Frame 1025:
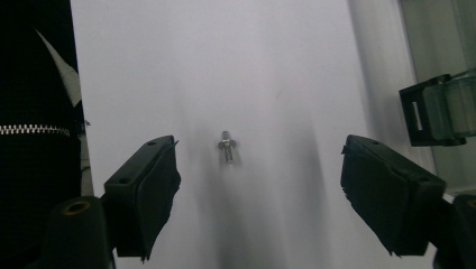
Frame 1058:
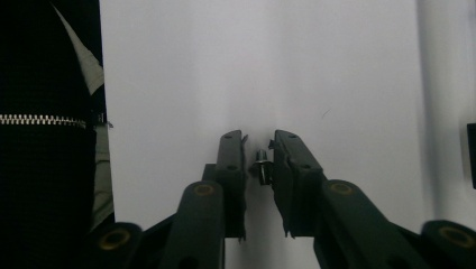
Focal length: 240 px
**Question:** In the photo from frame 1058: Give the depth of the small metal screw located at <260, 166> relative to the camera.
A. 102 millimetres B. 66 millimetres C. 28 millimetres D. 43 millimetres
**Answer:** A

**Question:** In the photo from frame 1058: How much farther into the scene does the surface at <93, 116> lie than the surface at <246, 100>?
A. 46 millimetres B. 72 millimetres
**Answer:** B

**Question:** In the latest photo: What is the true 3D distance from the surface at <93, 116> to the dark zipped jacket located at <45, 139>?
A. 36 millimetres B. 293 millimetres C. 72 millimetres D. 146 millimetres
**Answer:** A

